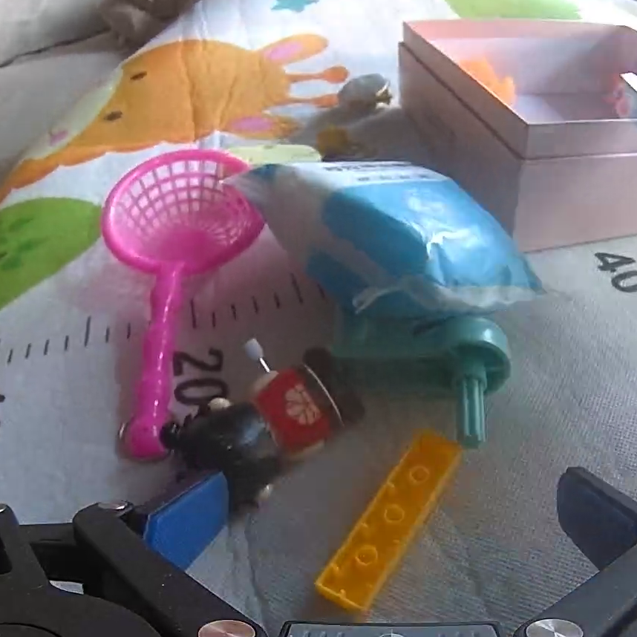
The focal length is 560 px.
[request] Which side of the long handle is the flat yellow studded building brick seen at [388, 515] on, right or left?
[reply] Right
[request] If you set aside whichever of the flat yellow studded building brick seen at [388, 515] and the long handle is farther from the camera, is the flat yellow studded building brick seen at [388, 515] what remains?
[reply] Yes
[request] If this photo were flipped top-to-bottom, on which side would the long handle appear, right or left?
[reply] Left
[request] Scanning upward from the bottom edge of the image, which of the long handle or the flat yellow studded building brick seen at [388, 515] do you hit first?
[reply] The flat yellow studded building brick
